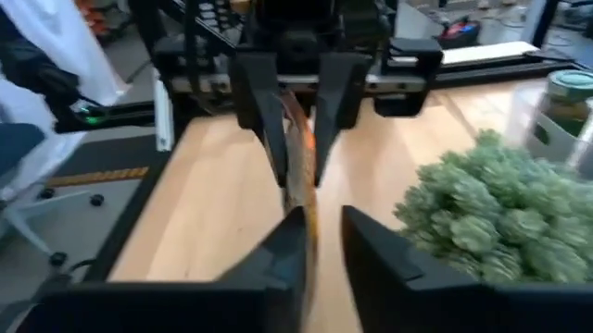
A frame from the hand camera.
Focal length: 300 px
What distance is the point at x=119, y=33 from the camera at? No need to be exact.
4212 mm
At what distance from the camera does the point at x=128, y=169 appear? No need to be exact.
2052 mm
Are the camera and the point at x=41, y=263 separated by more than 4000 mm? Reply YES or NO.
NO
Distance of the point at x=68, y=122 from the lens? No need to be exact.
636 mm
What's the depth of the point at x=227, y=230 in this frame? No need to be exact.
370 mm
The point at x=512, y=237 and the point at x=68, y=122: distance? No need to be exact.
782 mm
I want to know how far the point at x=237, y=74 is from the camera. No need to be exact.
183 mm
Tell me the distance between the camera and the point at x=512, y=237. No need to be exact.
172 mm
